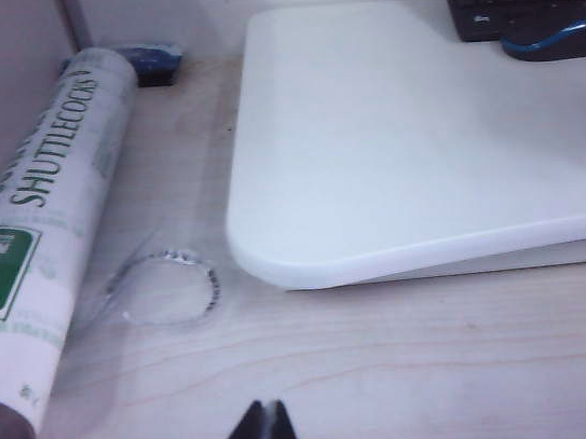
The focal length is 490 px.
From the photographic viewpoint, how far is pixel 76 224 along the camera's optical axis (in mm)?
299

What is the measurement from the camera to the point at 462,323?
0.270 m

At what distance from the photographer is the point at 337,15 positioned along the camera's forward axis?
560 millimetres

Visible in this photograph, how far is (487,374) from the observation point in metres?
0.244

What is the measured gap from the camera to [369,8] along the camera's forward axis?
57.4 cm

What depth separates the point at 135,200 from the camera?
1.303 ft

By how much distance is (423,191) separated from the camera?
0.275m

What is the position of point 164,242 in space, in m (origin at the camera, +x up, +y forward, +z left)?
(-0.016, 0.351, 0.090)

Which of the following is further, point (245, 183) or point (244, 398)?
point (245, 183)

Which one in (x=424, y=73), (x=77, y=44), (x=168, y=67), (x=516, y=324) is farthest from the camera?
(x=77, y=44)

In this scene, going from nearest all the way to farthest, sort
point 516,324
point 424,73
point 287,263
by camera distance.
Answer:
point 287,263
point 516,324
point 424,73

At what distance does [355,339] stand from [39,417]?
0.153 m

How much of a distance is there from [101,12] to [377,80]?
1.297ft

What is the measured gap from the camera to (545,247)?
0.261m

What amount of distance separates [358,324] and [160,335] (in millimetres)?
113

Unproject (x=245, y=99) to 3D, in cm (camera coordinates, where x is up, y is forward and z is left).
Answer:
(9.6, 39.3, 3.8)

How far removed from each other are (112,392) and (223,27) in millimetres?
497

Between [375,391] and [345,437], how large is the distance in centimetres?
2.8

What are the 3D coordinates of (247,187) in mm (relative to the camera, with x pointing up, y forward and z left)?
(19, 292, 27)

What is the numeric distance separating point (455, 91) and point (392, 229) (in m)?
0.180

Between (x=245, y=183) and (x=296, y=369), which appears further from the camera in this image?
(x=245, y=183)

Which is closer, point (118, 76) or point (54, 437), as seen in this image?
point (54, 437)

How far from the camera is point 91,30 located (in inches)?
24.81
